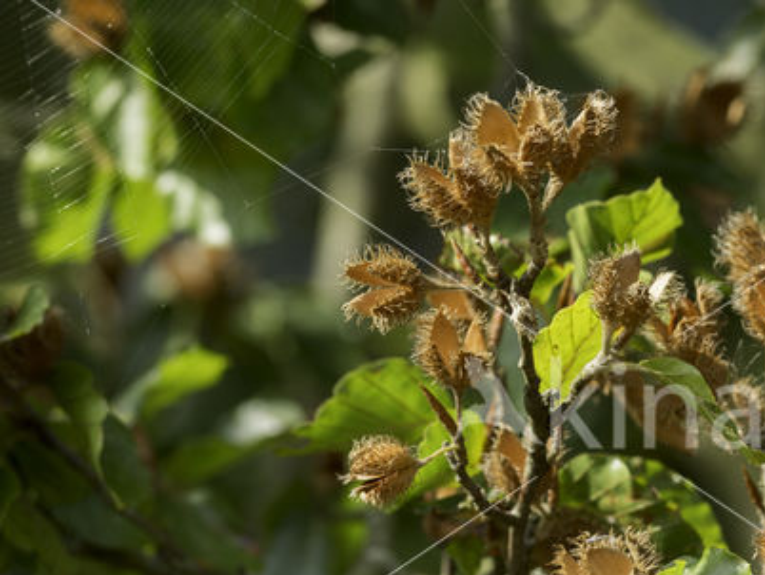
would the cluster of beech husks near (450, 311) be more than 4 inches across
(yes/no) no
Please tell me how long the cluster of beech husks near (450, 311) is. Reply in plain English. Approximately 4.1 inches.
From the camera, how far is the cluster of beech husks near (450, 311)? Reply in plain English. It's 20.4 inches away.
